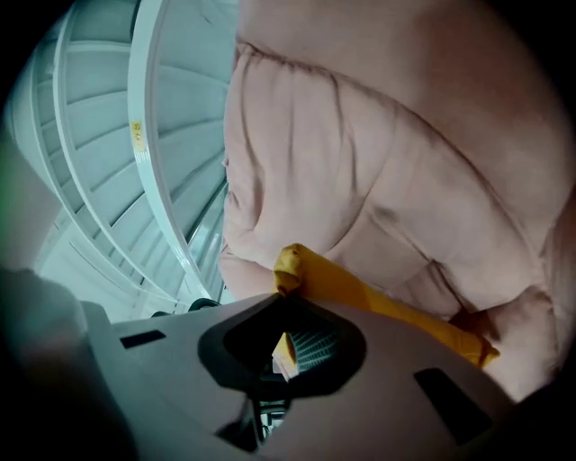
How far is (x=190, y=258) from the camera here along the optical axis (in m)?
0.415

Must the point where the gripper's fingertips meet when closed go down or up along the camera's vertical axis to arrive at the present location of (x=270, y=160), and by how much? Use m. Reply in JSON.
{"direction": "up", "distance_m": 0.129}

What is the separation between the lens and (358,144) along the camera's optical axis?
108mm

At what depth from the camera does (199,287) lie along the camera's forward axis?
0.591m

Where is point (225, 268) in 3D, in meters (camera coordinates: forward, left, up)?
(0.370, 0.186, -0.121)

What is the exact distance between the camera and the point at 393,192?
0.391 ft

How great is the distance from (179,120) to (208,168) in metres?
0.282

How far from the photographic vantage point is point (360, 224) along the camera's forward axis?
172mm

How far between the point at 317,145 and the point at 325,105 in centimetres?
4.0

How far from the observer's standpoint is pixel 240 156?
0.157 m

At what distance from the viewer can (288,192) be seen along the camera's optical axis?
157 mm

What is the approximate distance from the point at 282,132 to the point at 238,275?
13.10 inches

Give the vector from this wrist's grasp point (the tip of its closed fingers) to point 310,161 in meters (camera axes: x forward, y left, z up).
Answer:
(0.024, -0.029, 0.121)

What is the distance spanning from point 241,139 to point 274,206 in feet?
0.313

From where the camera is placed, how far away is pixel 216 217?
78.0cm

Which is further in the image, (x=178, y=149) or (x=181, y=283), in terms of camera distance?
(x=181, y=283)

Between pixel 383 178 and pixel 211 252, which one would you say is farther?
pixel 211 252

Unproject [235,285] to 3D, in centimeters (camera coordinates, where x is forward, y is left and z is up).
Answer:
(34.9, 14.9, -16.3)

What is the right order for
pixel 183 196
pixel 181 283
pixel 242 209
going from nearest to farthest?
1. pixel 242 209
2. pixel 183 196
3. pixel 181 283

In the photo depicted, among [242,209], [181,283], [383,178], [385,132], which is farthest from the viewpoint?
[181,283]

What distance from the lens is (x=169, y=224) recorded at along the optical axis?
0.279 m

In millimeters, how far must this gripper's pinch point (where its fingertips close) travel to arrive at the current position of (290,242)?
104

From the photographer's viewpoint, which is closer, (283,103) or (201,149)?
(283,103)

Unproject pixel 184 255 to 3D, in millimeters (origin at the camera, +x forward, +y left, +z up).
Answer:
(379, 340, -91)

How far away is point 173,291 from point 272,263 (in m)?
1.264

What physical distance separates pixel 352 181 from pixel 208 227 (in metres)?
0.750

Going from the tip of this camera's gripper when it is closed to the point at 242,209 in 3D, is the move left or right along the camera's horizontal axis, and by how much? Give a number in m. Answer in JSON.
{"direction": "left", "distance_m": 0.063}
